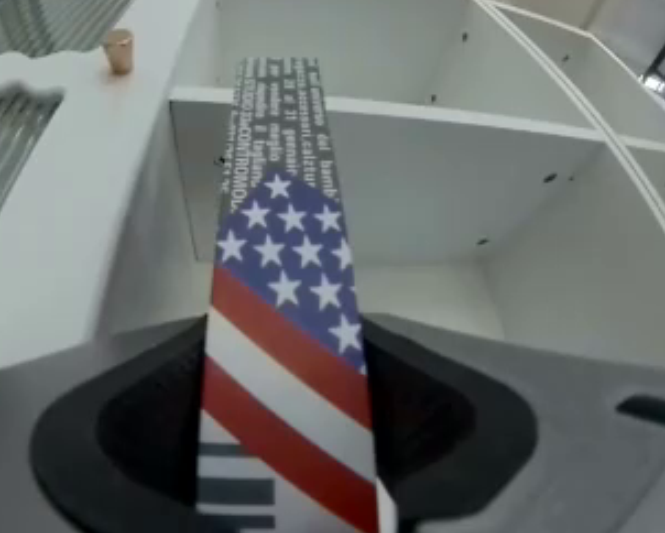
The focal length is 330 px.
Query: Is the spot at (135, 373) out past 1.8 inches from the camera? Reply YES or NO.
Result: YES.
Query: What distance is the spot at (135, 408) from the camera at in inches?
Result: 2.8 inches.
Query: Guess how far the spot at (155, 274) is from the lens. Give it in inches.
Result: 7.3 inches.
Query: what depth is the spot at (49, 258) at
Give it in inches.
Result: 4.0 inches.
